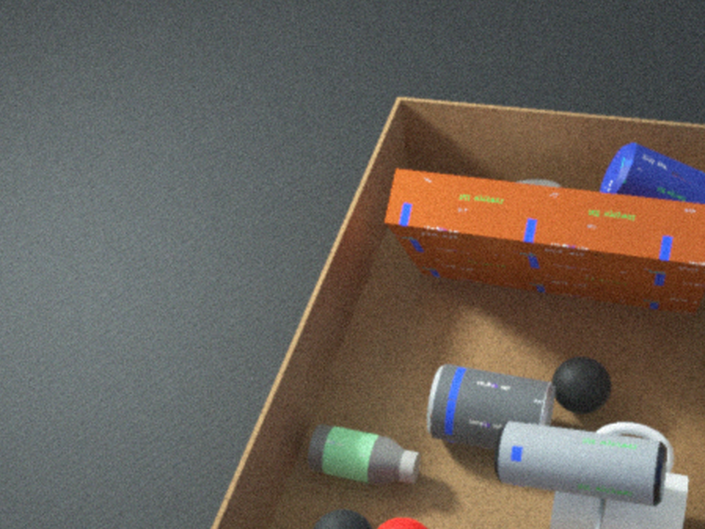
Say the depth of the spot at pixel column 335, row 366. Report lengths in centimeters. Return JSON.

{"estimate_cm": 102.9}

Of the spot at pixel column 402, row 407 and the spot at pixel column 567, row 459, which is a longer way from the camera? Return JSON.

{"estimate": "spot at pixel column 402, row 407"}

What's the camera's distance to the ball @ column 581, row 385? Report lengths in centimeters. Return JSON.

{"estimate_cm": 91.4}

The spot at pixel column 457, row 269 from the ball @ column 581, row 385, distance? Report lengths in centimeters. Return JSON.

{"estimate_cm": 19.8}

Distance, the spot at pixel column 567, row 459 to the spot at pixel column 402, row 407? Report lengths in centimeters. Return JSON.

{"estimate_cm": 24.0}

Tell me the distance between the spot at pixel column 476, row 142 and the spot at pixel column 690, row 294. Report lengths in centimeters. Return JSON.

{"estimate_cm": 32.4}

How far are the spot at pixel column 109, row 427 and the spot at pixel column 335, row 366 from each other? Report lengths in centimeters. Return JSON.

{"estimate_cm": 25.1}

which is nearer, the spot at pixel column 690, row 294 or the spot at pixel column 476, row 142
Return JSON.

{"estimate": "spot at pixel column 690, row 294"}

